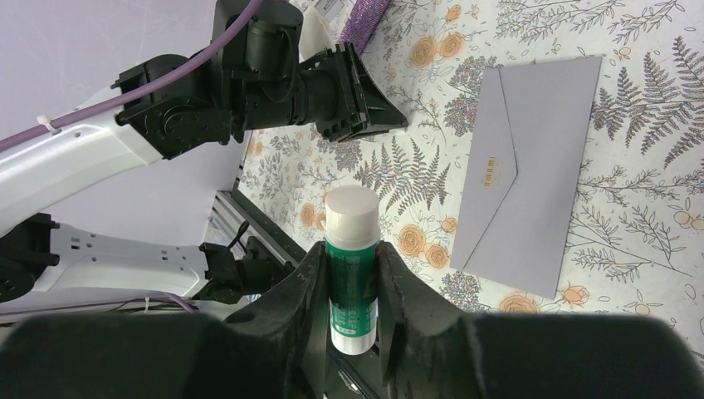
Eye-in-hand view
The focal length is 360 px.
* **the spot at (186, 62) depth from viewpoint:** 11.9 in.
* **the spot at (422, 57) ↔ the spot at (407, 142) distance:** 4.3 in.
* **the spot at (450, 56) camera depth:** 16.7 in.
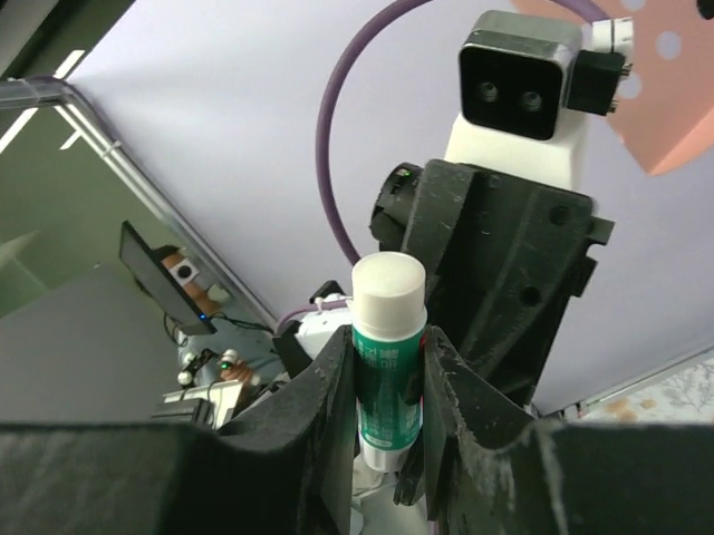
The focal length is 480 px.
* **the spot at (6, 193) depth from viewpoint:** 111.7 in.
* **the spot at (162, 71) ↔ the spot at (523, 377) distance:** 30.3 in.
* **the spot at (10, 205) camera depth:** 112.8 in.
